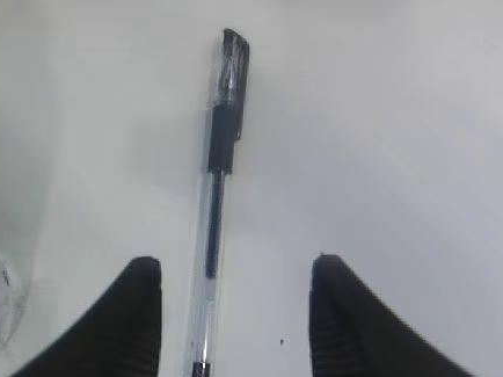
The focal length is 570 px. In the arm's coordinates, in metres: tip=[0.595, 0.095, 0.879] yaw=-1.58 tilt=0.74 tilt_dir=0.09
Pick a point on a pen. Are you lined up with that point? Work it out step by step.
Pen: pixel (216, 201)
Spot straight below the gripper: (255, 329)
Error right in the image ~ -0.015 m
Error up in the image ~ 0.050 m
Image right, in the arm's axes = (cos(yaw), sin(yaw)) = (cos(-1.58), sin(-1.58)) = (-0.009, -1.000)
Image up, in the arm's axes = (-sin(yaw), cos(yaw)) = (1.000, -0.009)
Move = error right * image right + error up * image up = -0.015 * (-0.009, -1.000) + 0.050 * (1.000, -0.009) = (0.050, 0.015) m
New position = tip + move = (0.595, 0.095) + (0.050, 0.015) = (0.645, 0.110) m
Length of the move = sqrt(0.050**2 + 0.015**2) = 0.052 m
Lined up (within 0.02 m)? 0.052 >= 0.02, so no
